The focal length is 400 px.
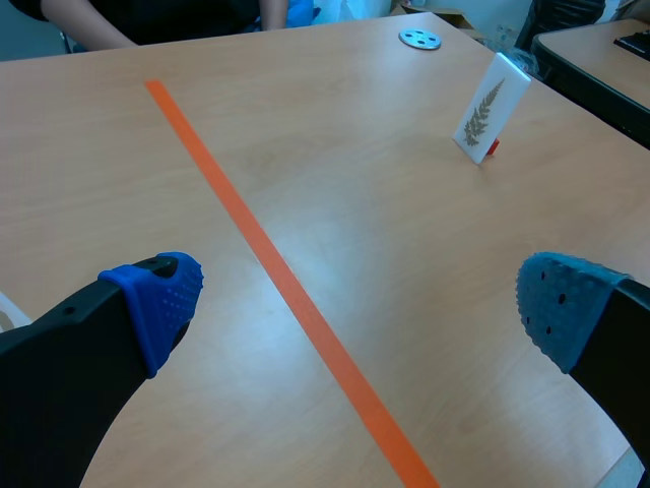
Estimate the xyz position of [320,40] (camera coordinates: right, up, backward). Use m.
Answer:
(-0.012, 0.311, -0.585)

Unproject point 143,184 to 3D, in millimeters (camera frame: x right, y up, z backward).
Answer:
(-175, 63, -376)

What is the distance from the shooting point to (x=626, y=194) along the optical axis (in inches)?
18.68

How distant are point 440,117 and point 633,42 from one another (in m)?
0.679

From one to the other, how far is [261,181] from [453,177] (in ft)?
0.696

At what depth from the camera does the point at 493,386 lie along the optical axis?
12.02 inches

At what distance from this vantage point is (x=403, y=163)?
17.64 inches

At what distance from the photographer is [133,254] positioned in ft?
1.082

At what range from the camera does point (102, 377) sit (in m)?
0.077

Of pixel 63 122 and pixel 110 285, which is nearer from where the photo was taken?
pixel 110 285

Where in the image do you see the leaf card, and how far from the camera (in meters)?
(490,111), 0.439 meters

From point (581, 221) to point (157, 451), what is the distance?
1.493 ft

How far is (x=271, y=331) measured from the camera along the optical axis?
30.7 centimetres

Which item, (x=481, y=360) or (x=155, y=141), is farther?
(x=155, y=141)

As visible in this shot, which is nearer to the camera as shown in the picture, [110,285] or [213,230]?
[110,285]

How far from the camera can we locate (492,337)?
1.088 ft

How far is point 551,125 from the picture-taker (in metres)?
0.542

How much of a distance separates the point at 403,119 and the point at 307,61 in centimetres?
16.3
